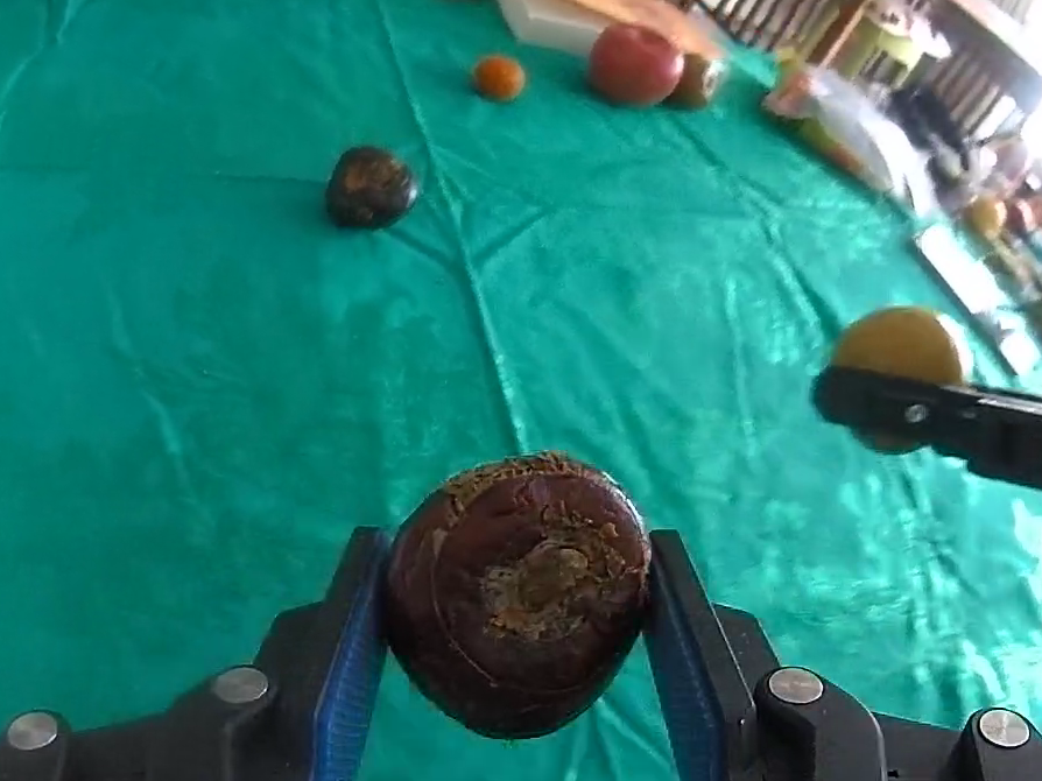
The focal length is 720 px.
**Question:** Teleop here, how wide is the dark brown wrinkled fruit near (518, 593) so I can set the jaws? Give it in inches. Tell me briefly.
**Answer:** I'd put it at 1.5 in.

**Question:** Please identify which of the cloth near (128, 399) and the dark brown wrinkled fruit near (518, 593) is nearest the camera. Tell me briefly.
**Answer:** I'd say the dark brown wrinkled fruit.

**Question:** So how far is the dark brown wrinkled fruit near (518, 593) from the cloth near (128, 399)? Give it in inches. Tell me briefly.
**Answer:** It's about 7.5 in.

